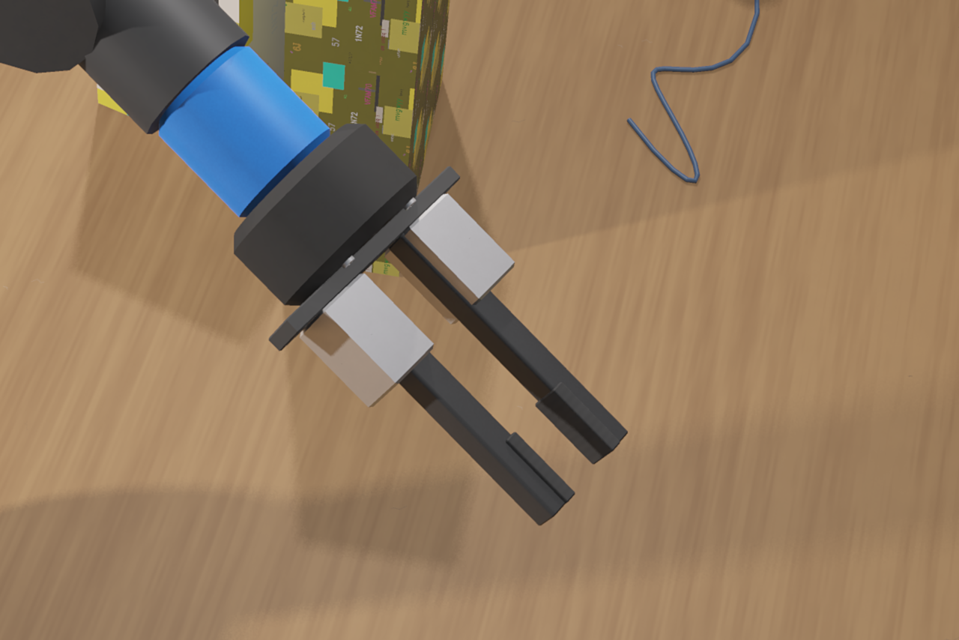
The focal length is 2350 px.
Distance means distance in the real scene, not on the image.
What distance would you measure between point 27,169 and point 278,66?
149mm

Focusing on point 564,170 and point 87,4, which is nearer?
point 87,4

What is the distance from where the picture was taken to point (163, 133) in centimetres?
78.8

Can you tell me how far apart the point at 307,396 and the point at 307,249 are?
0.441m

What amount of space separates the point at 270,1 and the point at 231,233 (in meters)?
0.126

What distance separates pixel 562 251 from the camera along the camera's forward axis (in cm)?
128.1

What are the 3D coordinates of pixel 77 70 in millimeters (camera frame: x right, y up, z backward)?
(-229, 142, -1338)

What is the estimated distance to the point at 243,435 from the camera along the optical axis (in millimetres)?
1186

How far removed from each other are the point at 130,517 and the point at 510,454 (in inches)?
16.10

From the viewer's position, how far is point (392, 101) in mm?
1158

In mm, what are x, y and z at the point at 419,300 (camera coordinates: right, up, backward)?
(-32, 11, -1251)

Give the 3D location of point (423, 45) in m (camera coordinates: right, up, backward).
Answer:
(-0.028, 0.136, -1.162)

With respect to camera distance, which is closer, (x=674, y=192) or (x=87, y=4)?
(x=87, y=4)

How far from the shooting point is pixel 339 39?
1.131 meters

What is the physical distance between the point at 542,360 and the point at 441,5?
0.479m

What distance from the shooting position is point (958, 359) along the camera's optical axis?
125.6 cm

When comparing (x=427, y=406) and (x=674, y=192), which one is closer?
(x=427, y=406)

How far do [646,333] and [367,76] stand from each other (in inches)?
8.53

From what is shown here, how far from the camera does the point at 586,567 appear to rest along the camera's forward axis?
1153 millimetres

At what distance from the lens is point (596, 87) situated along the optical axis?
1.363m

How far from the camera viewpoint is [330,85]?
3.791 feet
